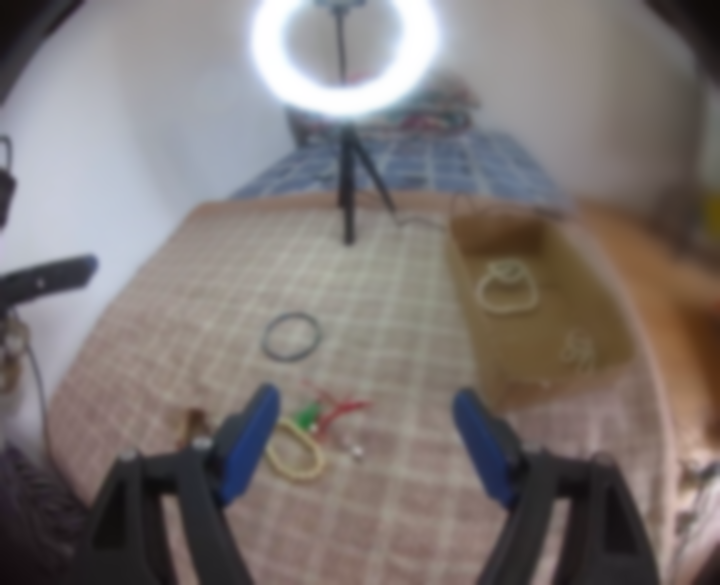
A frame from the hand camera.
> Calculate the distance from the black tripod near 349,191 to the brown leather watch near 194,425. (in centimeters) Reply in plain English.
The distance separating the black tripod near 349,191 and the brown leather watch near 194,425 is roughly 39.7 cm.
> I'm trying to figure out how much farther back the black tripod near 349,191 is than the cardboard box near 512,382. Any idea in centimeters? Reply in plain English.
The additional distance from the camera to the black tripod near 349,191, beyond the cardboard box near 512,382, is 25.4 cm.
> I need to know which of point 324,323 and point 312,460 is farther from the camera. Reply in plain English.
For point 324,323 versus point 312,460, the deeper object is point 324,323.
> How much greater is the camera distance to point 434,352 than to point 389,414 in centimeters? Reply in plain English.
The depth gap between point 389,414 and the farther point 434,352 is 4.4 cm.
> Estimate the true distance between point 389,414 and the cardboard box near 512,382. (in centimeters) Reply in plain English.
Taking depth into account, point 389,414 and the cardboard box near 512,382 are 11.4 cm apart.
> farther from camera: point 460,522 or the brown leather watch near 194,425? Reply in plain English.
From the camera's viewpoint, the farther of point 460,522 and the brown leather watch near 194,425 is the brown leather watch near 194,425.
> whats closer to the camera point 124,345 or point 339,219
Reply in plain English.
Between point 124,345 and point 339,219, the lens is nearest to point 124,345.
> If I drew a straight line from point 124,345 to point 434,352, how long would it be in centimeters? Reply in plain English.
As the crow flies, point 124,345 to point 434,352 is 47.5 cm.
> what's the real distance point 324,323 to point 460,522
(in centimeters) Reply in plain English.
The direct distance between point 324,323 and point 460,522 works out to 25.6 cm.
